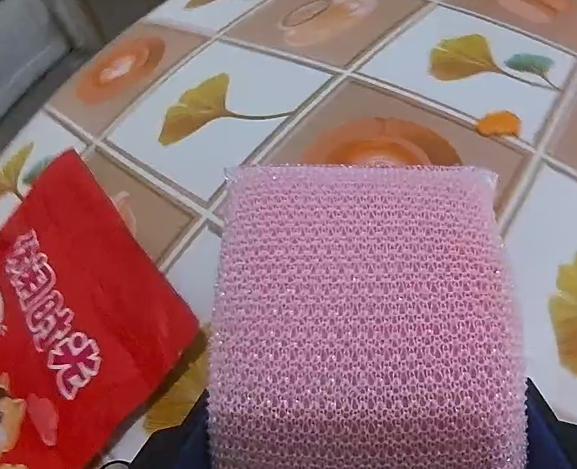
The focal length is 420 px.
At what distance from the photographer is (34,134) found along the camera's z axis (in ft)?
0.910

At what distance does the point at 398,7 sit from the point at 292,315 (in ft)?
0.845

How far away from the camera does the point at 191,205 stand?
0.654 feet

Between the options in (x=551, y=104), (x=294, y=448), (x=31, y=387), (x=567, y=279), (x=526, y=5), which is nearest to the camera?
(x=294, y=448)

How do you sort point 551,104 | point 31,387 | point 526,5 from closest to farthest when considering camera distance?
point 31,387 < point 551,104 < point 526,5

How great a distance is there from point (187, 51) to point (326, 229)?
0.749 feet

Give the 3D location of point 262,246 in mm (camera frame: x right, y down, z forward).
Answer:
(-7, 3, 113)

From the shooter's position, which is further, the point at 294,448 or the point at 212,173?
the point at 212,173

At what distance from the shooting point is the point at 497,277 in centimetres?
9.9

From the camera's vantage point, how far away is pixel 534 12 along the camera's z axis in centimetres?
24.3

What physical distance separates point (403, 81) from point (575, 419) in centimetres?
19.0

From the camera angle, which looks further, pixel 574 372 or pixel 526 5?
pixel 526 5

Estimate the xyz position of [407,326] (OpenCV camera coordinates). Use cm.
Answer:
(2.9, 2.2, 9.6)

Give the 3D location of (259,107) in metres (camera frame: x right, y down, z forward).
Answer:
(-0.018, -0.071, 0.227)

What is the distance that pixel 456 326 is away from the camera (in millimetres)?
94

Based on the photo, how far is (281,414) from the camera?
0.300ft

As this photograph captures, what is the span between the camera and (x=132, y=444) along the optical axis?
14.6cm

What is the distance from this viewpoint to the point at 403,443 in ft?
0.278

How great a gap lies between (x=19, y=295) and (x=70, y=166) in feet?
0.271

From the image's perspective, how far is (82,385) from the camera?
0.159m

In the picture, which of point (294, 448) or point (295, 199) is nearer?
point (294, 448)

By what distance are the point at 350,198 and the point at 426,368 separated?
5.2 centimetres

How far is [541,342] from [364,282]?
0.275 ft
